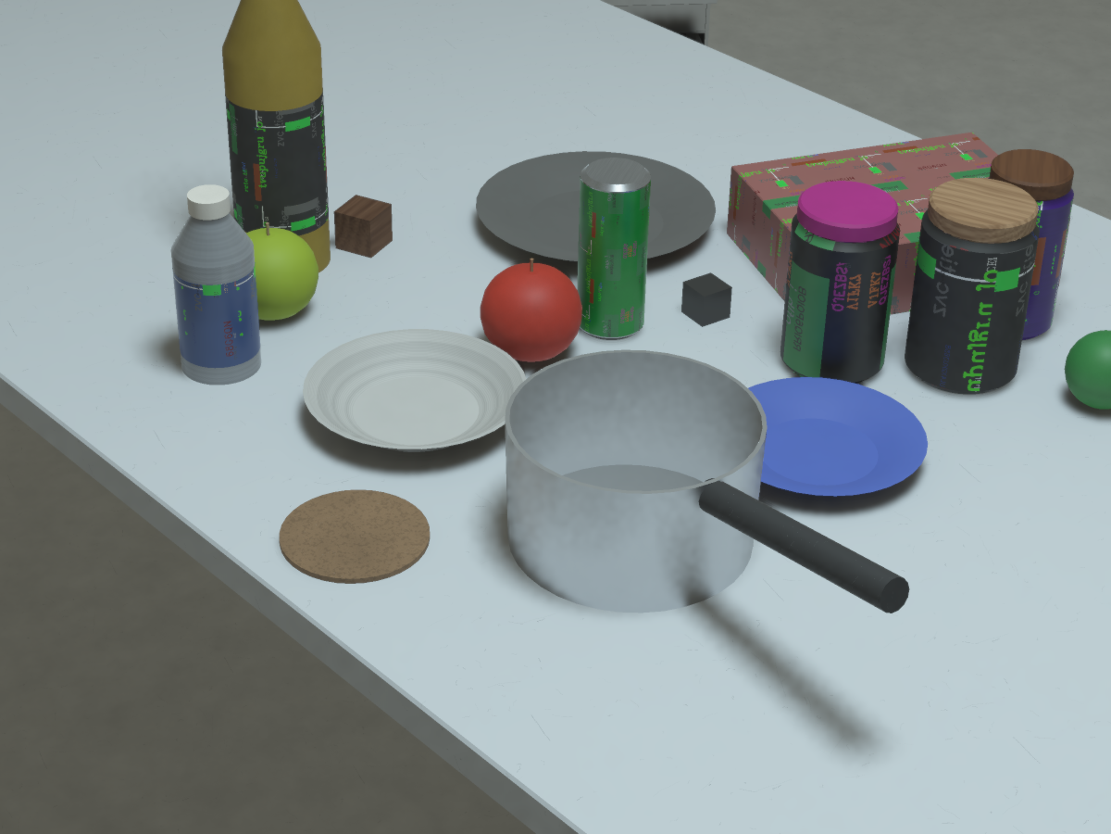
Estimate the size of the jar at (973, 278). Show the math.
True size ≈ 15.9 cm
Endpoints: (959, 393), (986, 179)
Size in the image = √((986 − 959)² + (393 − 179)²) = 216 px
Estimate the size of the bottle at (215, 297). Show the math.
True size ≈ 15.0 cm
Endpoints: (206, 184), (223, 384)
Size in the image = √((223 − 206)² + (384 − 184)²) = 201 px
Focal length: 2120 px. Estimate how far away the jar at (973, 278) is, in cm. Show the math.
Depth = focal length × true size ÷ size in the image = 2120 × 15.9 ÷ 216 = 156.1 cm
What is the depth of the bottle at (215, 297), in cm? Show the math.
Depth = focal length × true size ÷ size in the image = 2120 × 15.0 ÷ 201 = 158.2 cm
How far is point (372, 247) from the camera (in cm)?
174.0
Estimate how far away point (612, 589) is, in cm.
134.9
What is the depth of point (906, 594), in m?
1.196
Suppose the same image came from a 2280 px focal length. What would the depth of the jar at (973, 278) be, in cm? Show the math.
Depth = focal length × true size ÷ size in the image = 2280 × 15.9 ÷ 216 = 167.8 cm
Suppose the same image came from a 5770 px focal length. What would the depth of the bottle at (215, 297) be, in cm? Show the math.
Depth = focal length × true size ÷ size in the image = 5770 × 15.0 ÷ 201 = 430.6 cm
